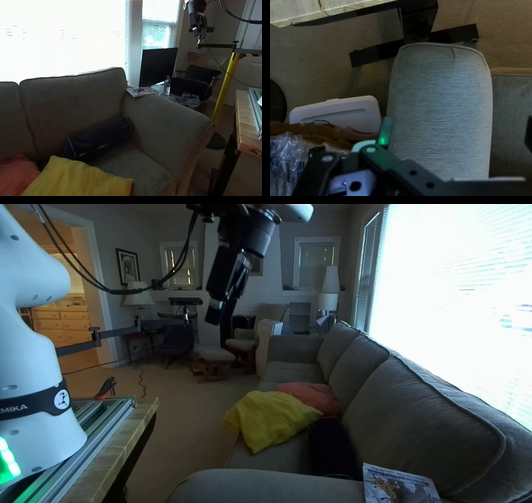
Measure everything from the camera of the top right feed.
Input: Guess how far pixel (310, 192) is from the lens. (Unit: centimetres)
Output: roughly 8.9 centimetres
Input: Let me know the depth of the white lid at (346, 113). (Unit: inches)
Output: roughly 43.9 inches
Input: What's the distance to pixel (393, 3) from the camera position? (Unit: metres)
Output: roughly 0.514 metres
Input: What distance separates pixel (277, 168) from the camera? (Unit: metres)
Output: roughly 0.677 metres
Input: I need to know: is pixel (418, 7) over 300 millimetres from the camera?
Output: yes
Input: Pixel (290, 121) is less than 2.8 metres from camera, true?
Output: yes
